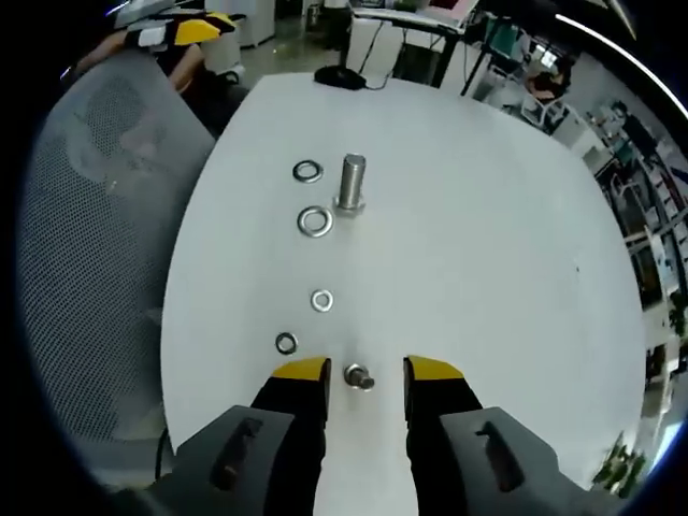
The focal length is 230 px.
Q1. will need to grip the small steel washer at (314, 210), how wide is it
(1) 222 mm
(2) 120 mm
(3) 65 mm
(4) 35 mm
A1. 4

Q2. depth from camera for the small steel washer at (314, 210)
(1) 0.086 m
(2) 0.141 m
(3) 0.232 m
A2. 3

